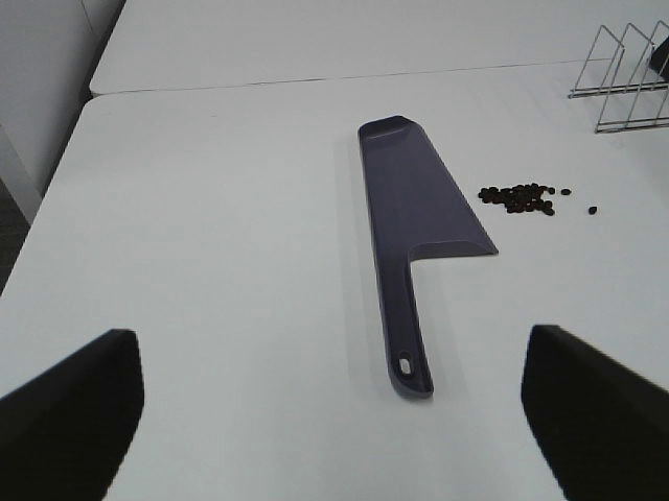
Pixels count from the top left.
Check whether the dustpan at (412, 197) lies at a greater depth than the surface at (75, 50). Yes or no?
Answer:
no
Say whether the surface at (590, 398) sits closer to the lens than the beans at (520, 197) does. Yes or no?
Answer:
yes
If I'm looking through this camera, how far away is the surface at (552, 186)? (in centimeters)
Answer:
about 55.0 centimeters
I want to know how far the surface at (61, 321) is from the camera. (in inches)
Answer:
about 17.3 inches
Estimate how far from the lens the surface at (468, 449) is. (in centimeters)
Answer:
about 35.9 centimeters
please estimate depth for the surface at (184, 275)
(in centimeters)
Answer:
about 47.2 centimeters
